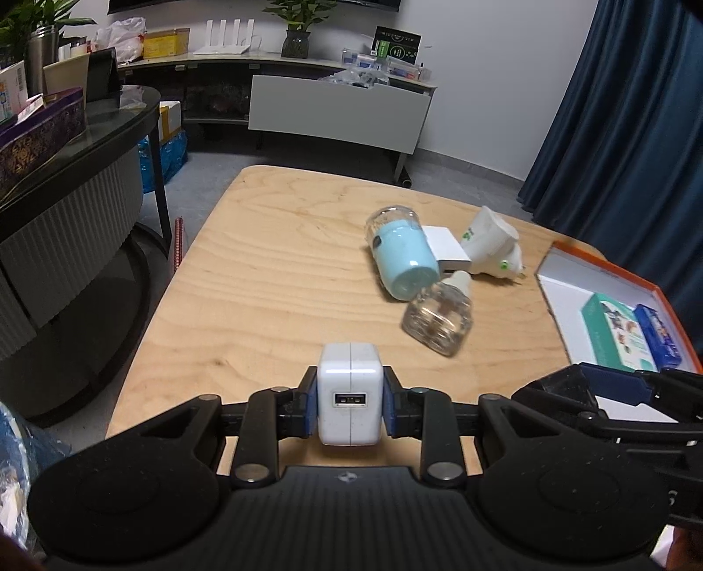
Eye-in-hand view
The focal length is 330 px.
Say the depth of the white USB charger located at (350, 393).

Maybe 5.0 in.

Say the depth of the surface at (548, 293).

Maybe 12.0 in.

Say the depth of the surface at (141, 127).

Maybe 12.8 in.

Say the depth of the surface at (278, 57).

Maybe 38.0 in.

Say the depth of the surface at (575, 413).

Maybe 4.3 in.

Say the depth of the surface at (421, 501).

Maybe 2.0 in.

